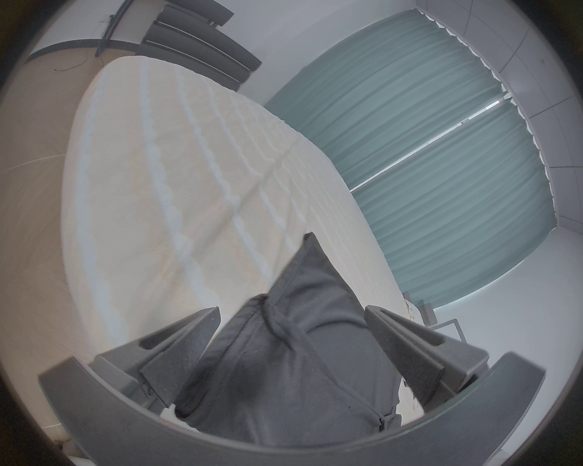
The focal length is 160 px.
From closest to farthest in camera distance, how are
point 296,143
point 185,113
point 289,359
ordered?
point 289,359
point 185,113
point 296,143

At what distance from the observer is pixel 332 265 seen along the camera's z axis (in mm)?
306

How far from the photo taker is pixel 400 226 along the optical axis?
1.390 meters

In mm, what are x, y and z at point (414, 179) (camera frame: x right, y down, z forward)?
(1184, -513, 1233)

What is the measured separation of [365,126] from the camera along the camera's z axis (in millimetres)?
1322

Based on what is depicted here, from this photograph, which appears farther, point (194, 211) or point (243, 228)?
point (243, 228)

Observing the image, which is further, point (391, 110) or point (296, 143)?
point (391, 110)

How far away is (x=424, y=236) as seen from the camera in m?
1.292

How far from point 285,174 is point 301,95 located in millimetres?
1947

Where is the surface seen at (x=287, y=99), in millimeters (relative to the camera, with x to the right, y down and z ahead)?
(-49, -1703, 1640)

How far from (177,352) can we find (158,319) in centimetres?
5.8

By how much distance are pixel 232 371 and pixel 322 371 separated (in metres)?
0.119

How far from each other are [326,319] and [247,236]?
0.163 meters

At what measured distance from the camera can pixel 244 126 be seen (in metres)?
0.316

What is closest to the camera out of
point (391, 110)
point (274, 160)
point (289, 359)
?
point (289, 359)

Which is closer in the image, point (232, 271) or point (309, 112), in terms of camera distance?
point (232, 271)

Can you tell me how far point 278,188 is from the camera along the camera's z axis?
0.973ft

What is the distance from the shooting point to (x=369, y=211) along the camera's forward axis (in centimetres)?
151.1

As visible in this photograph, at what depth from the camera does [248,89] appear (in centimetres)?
149.0

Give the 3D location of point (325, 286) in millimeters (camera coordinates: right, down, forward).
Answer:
(59, 90, 256)

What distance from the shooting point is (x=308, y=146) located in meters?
0.794

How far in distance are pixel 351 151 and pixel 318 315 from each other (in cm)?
168.8
